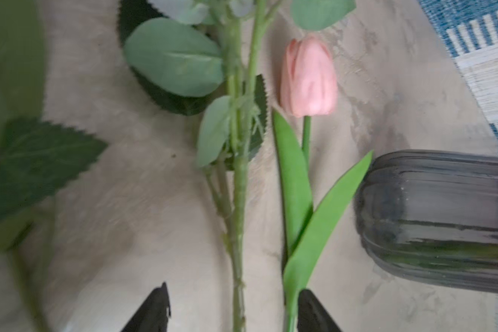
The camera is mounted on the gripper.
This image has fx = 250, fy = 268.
(1) Where does the short pink tulip at <309, 83> sit, left or right, with respect to the gripper?
A: left
B: right
Solution: B
(2) How far does the TCP still need to travel forward to reach the level of the big leaf at <170, 52>?
A: 7.7 centimetres
B: 3.8 centimetres
Solution: B
(3) In this camera frame, is the short pink tulip at <309, 83> above or below where the gripper is pointing, i.e. should it move up or down?
A: up
B: down
Solution: A
(4) how much do we shift the wrist sideways to center the fingers on the big leaf at <170, 52>
A: right: 2.4 centimetres
B: left: 2.4 centimetres
Solution: B
(5) What's the left/right, up/down, in/out move that gets the jaws onto the flower stem at <17, 265>?
A: right: 7.6 centimetres; up: 1.8 centimetres; forward: 0.1 centimetres
B: left: 7.6 centimetres; up: 1.8 centimetres; forward: 0.1 centimetres
Solution: B
